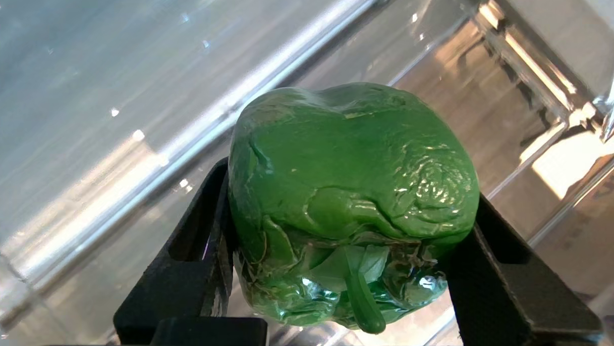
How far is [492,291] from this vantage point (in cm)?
7.1

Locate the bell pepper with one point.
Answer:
(350, 198)

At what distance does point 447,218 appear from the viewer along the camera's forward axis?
0.07 metres

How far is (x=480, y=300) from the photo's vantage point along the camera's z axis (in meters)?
0.07

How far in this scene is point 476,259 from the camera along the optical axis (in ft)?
0.26

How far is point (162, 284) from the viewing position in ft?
0.22
